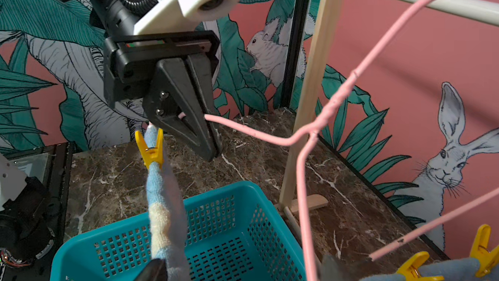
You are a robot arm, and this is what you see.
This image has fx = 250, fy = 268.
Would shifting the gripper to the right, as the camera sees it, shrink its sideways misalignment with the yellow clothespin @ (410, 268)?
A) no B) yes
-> B
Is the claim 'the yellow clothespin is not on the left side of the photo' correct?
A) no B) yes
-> B
